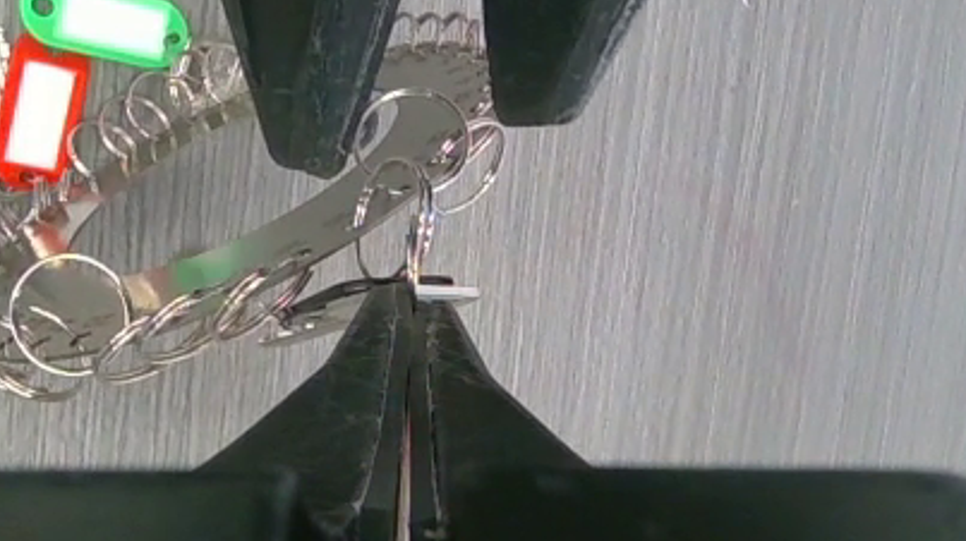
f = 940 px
Input: How broad is the red tag at (x=46, y=80)? In centimeters, please. Don't use digits.
Output: Two centimetres
